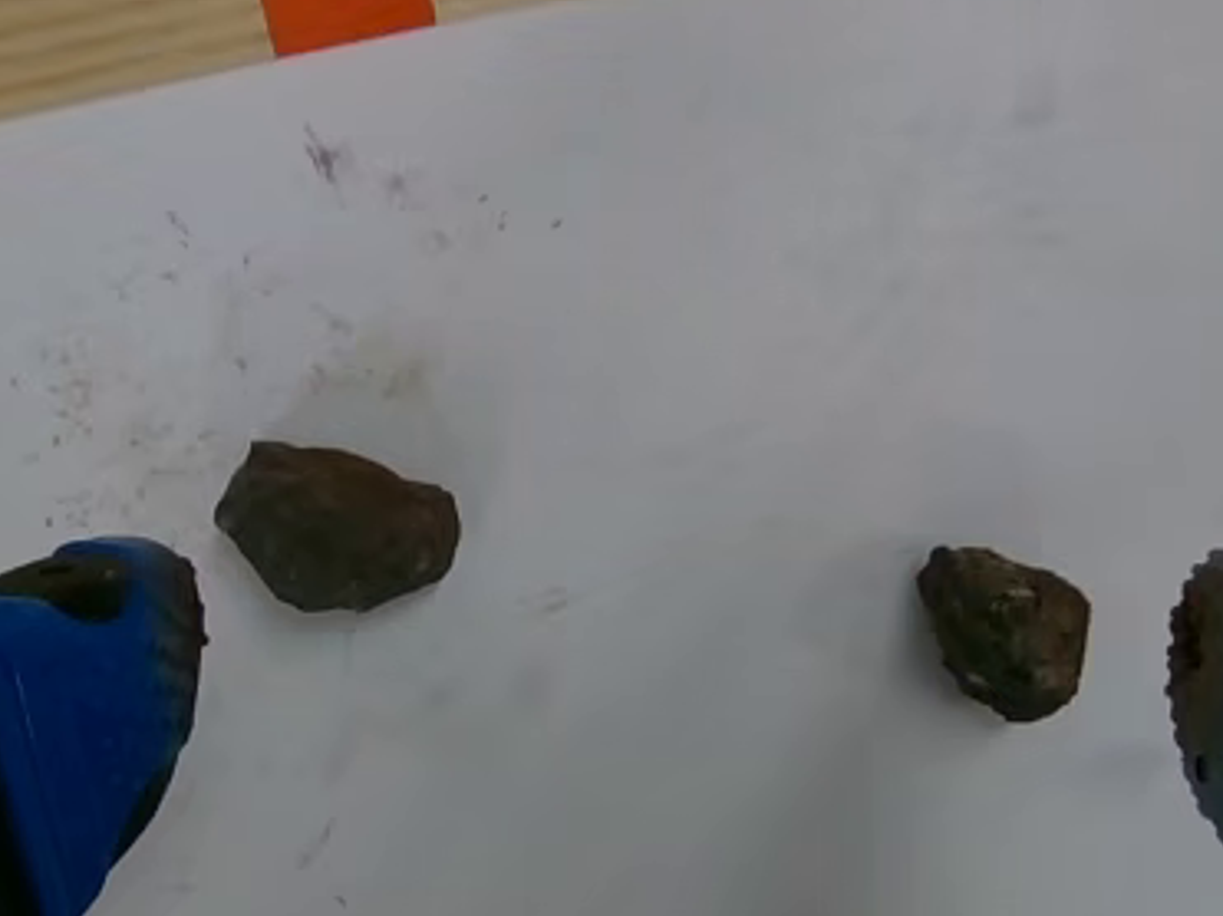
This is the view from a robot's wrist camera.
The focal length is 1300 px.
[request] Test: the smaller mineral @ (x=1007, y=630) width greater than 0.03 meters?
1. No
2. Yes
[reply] 1. No
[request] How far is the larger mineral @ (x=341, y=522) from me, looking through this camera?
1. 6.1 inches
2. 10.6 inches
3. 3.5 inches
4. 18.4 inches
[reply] 1. 6.1 inches
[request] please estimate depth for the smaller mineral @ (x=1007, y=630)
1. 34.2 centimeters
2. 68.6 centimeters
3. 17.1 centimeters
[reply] 3. 17.1 centimeters
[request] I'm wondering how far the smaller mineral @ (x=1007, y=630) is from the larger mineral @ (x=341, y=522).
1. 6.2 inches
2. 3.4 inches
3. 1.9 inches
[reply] 2. 3.4 inches
